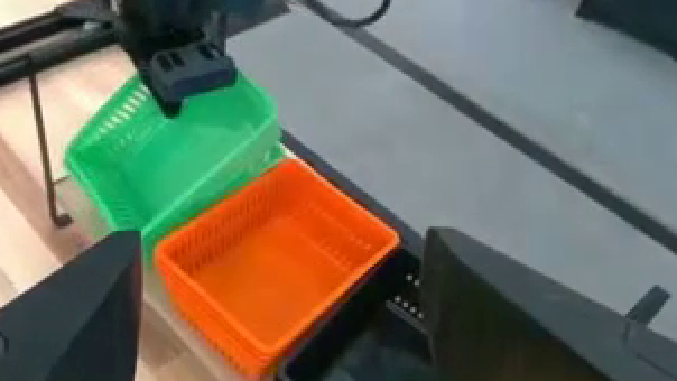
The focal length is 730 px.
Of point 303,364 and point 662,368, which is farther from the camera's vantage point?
point 303,364

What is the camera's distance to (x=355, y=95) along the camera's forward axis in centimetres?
237.8

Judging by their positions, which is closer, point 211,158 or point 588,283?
point 211,158

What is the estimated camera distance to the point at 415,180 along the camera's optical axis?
2.16 metres

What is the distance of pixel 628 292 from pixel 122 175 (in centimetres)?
173.1

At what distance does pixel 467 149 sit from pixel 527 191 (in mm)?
218

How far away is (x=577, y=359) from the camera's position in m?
0.07

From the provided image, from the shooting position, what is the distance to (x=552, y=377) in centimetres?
7.8

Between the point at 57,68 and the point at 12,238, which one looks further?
the point at 57,68

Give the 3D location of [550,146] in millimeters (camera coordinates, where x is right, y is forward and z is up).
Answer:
(656, 2419, 144)

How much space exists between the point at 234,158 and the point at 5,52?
16.06 inches

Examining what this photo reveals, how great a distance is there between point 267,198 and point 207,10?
167 millimetres

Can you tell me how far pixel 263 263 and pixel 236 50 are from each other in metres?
1.92

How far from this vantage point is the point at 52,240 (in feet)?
2.05

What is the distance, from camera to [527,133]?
2440mm

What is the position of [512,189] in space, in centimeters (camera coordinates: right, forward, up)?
(49.5, 223.0, 0.8)

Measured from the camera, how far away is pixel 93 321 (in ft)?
0.24

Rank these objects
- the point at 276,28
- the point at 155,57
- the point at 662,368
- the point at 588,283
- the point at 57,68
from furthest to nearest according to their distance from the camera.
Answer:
the point at 276,28
the point at 588,283
the point at 57,68
the point at 155,57
the point at 662,368

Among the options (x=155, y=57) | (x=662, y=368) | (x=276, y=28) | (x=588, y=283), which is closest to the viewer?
(x=662, y=368)

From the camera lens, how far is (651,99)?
8.961 ft

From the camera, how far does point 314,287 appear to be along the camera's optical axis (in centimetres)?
59.0

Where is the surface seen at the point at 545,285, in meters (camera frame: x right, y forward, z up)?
(0.023, 0.089, -0.011)

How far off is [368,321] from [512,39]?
2427 mm
